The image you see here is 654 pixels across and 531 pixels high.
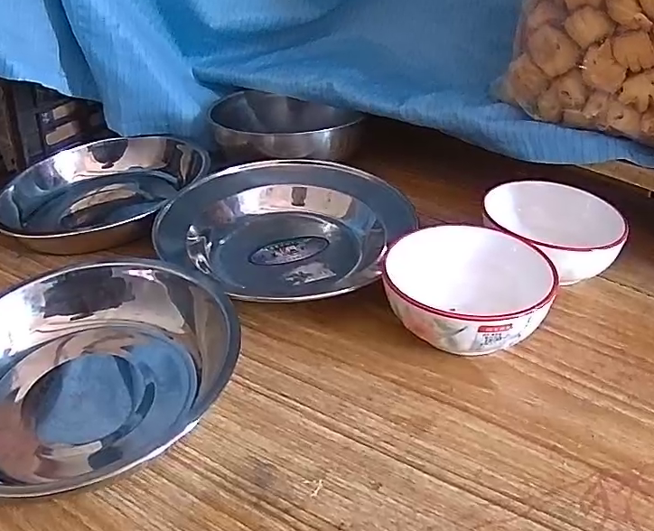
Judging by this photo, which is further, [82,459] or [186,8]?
[186,8]

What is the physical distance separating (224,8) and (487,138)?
241mm

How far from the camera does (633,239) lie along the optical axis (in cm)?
42.1

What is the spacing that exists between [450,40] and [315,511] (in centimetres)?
37.4

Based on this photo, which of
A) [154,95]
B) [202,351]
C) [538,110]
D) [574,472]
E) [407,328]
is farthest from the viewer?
[154,95]

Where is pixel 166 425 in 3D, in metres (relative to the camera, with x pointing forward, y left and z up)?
(0.279, 0.070, -0.067)

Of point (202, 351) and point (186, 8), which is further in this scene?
point (186, 8)

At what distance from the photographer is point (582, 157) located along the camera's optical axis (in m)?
0.393

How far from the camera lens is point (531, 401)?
29.8 centimetres

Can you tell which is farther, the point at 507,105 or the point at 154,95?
the point at 154,95

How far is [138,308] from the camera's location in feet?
1.147

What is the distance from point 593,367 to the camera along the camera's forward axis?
31.7 cm

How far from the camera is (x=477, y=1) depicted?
475 mm

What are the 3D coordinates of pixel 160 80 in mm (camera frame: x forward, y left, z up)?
(503, 129, 149)

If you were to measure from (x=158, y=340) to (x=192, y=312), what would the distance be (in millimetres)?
22

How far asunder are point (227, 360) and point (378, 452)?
7.6 centimetres

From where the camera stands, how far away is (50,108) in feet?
1.679

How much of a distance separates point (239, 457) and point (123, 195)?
25.4cm

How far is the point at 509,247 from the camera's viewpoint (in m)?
0.355

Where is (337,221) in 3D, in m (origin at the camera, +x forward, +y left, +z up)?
(0.425, -0.006, 0.028)

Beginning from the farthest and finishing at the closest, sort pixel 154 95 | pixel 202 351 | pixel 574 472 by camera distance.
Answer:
pixel 154 95
pixel 202 351
pixel 574 472

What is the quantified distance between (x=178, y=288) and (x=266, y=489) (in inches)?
5.05

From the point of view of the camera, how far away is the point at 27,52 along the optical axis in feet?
1.423
